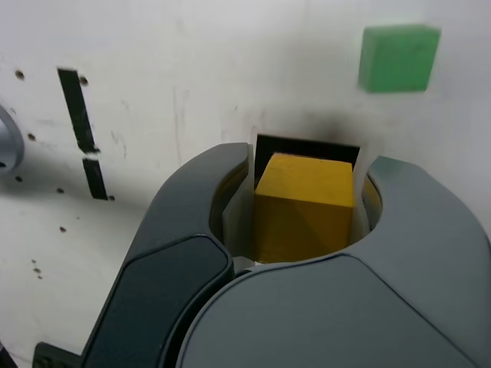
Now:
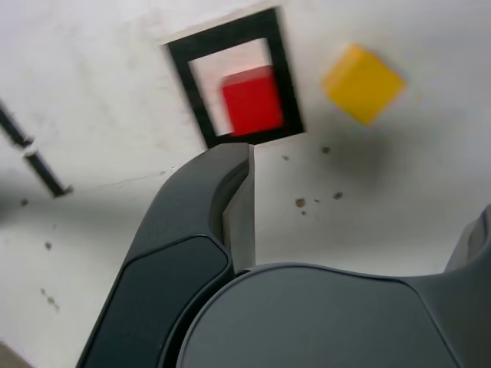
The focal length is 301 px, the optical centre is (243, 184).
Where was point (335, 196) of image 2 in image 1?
hidden
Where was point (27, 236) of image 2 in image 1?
[47, 216]
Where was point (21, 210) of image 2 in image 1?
[54, 195]
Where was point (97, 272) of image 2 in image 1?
[98, 263]
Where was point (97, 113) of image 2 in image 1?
[170, 155]
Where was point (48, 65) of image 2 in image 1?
[149, 106]
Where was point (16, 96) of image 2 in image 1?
[105, 115]
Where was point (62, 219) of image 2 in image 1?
[90, 215]
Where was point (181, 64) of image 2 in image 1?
[262, 151]
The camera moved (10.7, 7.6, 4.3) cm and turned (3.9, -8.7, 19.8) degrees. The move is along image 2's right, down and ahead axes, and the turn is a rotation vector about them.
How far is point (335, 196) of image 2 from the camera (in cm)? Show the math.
Match in image 1: hidden, so can't triangulate
Depth ~ 31.1 cm
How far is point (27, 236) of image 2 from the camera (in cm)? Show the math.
Match in image 1: (47, 216)
Lens distortion: small
With the camera's turn undone = (47, 216) rotated by (-3.9, 8.7, -19.8) degrees = (127, 287)
Shift in x = 127 - 27 = 100 px
Pixels from centre = 127 - 243 = -116 px
Depth = (focal length * move right - pixels from centre * move ahead) / shift = (301 * 10.7 - (-116) * 4.3) / 100 = (3220.7 - (-498.8)) / 100 = 3719.5 / 100 = 37.2 cm
